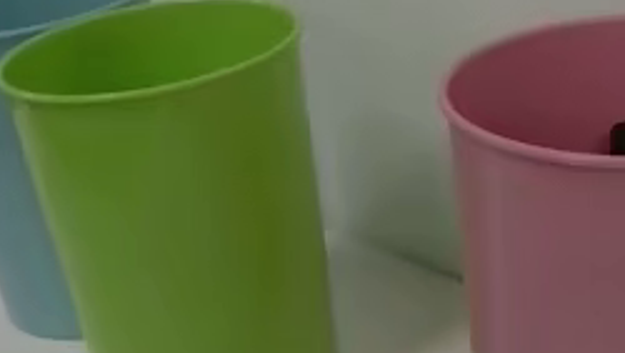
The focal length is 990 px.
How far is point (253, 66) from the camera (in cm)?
47.7
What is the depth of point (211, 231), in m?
0.50
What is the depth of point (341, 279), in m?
0.72
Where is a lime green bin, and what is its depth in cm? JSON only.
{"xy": [176, 189], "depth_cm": 48.5}
